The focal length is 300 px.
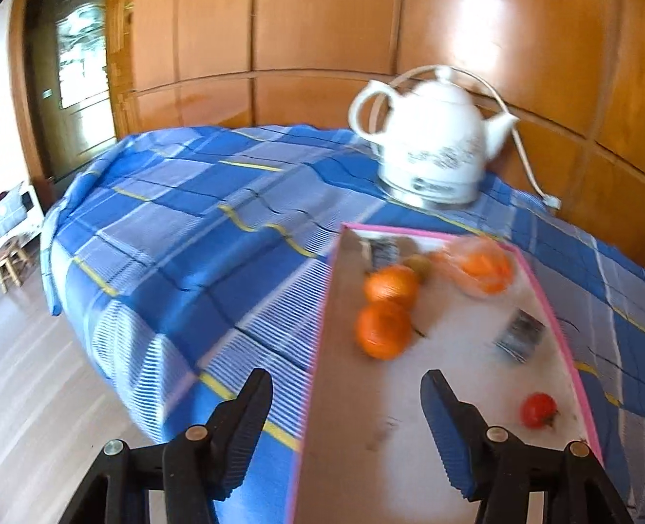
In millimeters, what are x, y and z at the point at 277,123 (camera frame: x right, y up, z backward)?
(-118, 359, -710)

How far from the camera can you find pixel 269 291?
0.255 meters

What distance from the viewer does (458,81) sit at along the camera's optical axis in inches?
16.97

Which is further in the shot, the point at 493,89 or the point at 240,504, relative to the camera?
the point at 493,89

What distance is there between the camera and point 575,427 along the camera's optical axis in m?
0.125

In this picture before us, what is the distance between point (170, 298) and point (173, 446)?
8.24 inches

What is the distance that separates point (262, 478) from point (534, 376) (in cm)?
20.9

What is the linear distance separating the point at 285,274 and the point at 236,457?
20.9cm

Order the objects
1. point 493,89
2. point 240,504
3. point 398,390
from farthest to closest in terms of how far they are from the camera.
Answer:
point 493,89
point 398,390
point 240,504

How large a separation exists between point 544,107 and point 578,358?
43.5cm

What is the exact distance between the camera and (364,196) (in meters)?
0.401

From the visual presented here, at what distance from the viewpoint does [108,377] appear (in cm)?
23.2

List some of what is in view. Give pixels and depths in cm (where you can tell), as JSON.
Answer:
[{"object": "wooden wall panels", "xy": [445, 19]}, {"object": "white kettle", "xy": [433, 151], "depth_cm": 33.7}, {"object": "small red fruit", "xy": [538, 410], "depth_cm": 13.5}, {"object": "tray", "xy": [462, 378], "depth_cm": 18.3}, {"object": "small greenish fruit", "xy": [419, 265]}]

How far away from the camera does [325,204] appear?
376 mm

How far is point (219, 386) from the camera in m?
0.182

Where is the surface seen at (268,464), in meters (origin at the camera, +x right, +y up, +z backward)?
(-0.034, -0.117, -0.144)

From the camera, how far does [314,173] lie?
0.429 meters

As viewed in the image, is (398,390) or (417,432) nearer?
(417,432)
